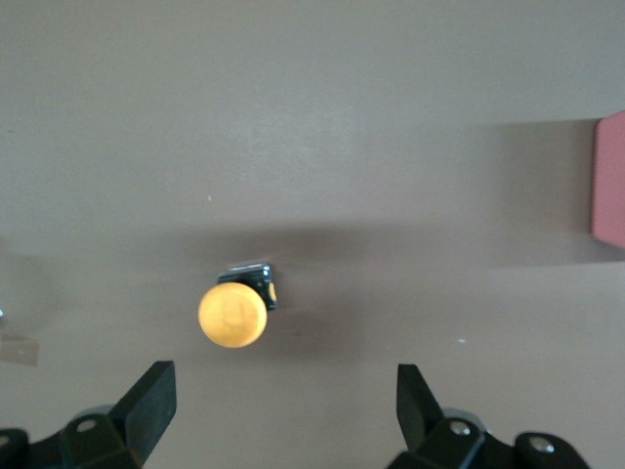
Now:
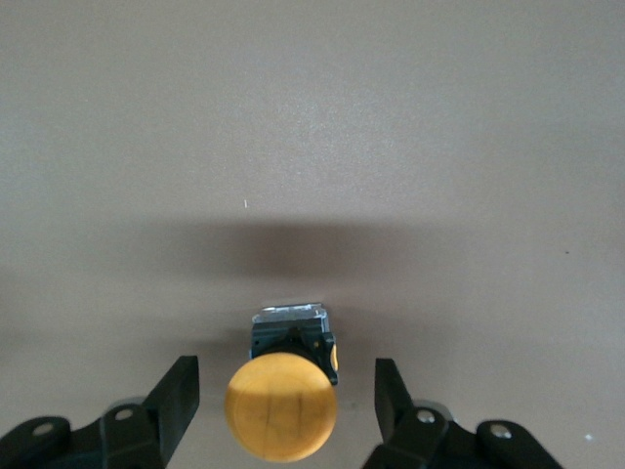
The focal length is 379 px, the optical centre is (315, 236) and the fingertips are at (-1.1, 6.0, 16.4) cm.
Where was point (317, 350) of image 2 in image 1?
[260, 288]
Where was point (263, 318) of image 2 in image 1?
[226, 273]
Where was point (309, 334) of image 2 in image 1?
[253, 278]
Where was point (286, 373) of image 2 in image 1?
[233, 292]
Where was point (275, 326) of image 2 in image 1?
[233, 276]
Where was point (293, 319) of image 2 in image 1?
[245, 271]
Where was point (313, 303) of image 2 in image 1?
[262, 262]
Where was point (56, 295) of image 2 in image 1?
[83, 272]
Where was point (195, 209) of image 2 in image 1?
[175, 204]
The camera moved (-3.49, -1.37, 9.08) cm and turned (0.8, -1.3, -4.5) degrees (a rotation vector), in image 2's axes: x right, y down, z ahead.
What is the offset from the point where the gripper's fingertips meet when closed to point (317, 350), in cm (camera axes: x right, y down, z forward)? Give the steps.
Same point in image 1: (260, 288)
Lens distortion: small
With the camera's turn undone = (260, 288) rotated by (-0.8, 1.3, 4.5) degrees = (265, 289)
Parallax in y = 289 - 350 = -61 px
Pixels from centre = 289 - 236 = 53 px
Depth = (focal length · move down - pixels from centre · move ahead) / parallax = (379 · (-1.37) - 53 · 9.08) / (-61) = (-519.23 - 481.24) / (-61) = -1000.47 / (-61) = 16.4 cm
Right of the camera = (x - centre x) · depth / focal length = (317 - 315) · 16.4 / 379 = 0.1 cm
Down from the camera = (y - centre y) · depth / focal length = (350 - 236) · 16.4 / 379 = 4.9 cm
From the fingertips = (right, down, depth) - fingertips = (0.1, 4.9, 16.4) - (-1.1, 6.0, 16.4) = (1.2, -1.1, 0.0) cm
Would closing now pinch that exact spot? yes
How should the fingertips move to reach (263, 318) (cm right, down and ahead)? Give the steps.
Same point in image 1: (226, 273)
Lens distortion: small
With the camera's turn undone = (226, 273) rotated by (-0.8, 1.3, 4.5) degrees = (232, 271)
Parallax in y = 271 - 318 = -47 px
Pixels from centre = 271 - 236 = 35 px
Depth = (focal length · move down - pixels from centre · move ahead) / parallax = (379 · (-1.37) - 35 · 9.08) / (-47) = (-519.23 - 317.8) / (-47) = -837.03 / (-47) = 17.8 cm
Right of the camera = (x - centre x) · depth / focal length = (263 - 315) · 17.8 / 379 = -2.4 cm
Down from the camera = (y - centre y) · depth / focal length = (318 - 236) · 17.8 / 379 = 3.9 cm
From the fingertips = (right, down, depth) - fingertips = (-2.4, 3.9, 17.8) - (-1.1, 6.0, 16.4) = (-1.3, -2.1, 1.4) cm
Would closing now pinch that exact spot? no
